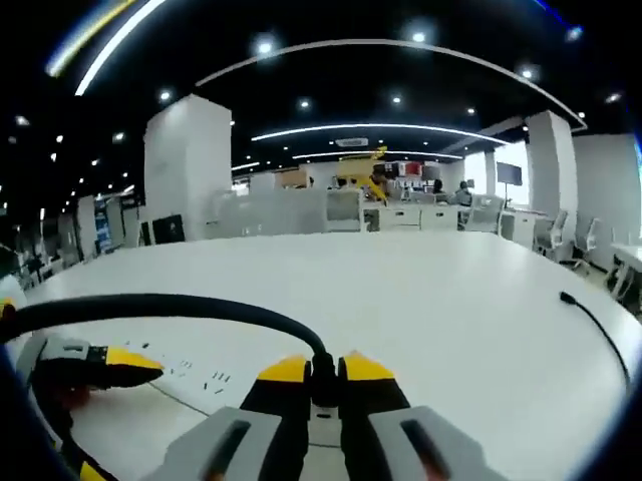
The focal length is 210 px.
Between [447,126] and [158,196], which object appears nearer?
[158,196]

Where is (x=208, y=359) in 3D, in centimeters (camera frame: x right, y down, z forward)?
(-10.6, 9.7, 15.6)

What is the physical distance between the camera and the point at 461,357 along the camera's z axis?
13.5 centimetres

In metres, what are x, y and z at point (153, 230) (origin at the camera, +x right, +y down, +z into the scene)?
(-2.010, -0.267, 1.919)

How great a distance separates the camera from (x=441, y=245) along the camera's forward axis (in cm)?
46.8

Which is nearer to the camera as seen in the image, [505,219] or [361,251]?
[361,251]

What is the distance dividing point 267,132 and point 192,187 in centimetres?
299.4

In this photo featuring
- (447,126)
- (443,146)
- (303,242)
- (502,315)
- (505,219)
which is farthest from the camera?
(443,146)

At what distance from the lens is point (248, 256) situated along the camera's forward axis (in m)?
0.48

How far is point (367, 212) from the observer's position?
81.37 inches

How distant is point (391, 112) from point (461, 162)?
2984 mm

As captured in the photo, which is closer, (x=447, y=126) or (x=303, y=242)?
(x=303, y=242)

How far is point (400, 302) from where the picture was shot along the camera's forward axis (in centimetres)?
24.0

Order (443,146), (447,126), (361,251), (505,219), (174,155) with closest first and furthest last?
(361,251) → (505,219) → (174,155) → (447,126) → (443,146)

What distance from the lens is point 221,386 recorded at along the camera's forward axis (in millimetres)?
127

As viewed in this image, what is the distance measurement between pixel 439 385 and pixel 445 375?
0.01 m

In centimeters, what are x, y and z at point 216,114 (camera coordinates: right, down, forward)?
(-155.6, -201.2, 230.1)

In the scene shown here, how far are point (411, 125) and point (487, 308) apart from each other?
16.353ft

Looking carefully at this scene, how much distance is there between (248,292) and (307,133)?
16.405 feet

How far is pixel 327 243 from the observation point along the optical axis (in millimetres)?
555

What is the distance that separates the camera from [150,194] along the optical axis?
215.7 cm

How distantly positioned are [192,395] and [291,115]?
4621mm

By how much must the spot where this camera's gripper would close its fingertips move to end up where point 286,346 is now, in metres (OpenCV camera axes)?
(-0.045, 0.029, 0.051)

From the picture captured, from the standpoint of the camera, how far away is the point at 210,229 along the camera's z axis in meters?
2.54

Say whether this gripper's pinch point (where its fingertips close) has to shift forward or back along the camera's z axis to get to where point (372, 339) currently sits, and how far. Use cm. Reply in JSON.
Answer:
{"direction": "forward", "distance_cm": 5.3}

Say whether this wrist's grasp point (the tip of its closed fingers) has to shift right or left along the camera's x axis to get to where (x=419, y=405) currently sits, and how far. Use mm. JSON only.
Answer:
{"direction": "right", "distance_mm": 52}

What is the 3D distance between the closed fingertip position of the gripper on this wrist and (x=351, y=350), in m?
0.05
